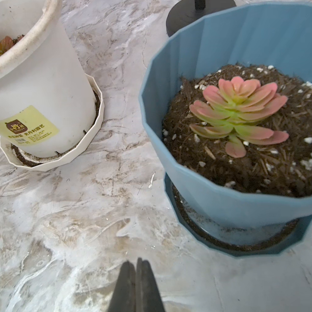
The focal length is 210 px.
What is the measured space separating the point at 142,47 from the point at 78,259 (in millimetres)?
313

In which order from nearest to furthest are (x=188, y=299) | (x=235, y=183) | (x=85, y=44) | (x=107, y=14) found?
(x=235, y=183), (x=188, y=299), (x=85, y=44), (x=107, y=14)

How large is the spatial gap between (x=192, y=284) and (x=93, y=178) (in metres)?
0.152

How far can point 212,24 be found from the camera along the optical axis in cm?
16.1

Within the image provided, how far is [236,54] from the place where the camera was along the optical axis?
182mm

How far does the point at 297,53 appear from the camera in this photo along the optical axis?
0.164 metres

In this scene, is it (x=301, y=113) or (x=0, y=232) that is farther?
(x=0, y=232)

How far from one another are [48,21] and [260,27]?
16.9cm

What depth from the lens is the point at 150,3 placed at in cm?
41.1

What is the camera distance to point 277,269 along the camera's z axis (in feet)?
0.616

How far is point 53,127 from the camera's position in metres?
0.219

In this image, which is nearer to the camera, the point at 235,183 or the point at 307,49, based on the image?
the point at 235,183

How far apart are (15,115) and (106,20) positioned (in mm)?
320

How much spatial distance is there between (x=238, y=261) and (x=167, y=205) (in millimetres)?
78

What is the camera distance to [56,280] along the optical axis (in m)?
0.208

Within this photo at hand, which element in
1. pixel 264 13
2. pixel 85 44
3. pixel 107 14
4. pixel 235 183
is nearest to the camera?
pixel 235 183

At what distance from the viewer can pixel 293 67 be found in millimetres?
172

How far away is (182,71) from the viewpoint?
6.97 inches

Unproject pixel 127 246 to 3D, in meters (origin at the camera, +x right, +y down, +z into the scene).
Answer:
(-0.030, 0.086, 0.213)

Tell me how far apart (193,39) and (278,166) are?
0.104 m

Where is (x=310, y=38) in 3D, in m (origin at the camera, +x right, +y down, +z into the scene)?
(0.104, -0.075, 0.153)

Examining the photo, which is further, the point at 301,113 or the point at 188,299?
the point at 188,299

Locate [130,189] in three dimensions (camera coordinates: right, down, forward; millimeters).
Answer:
(-31, 36, 241)
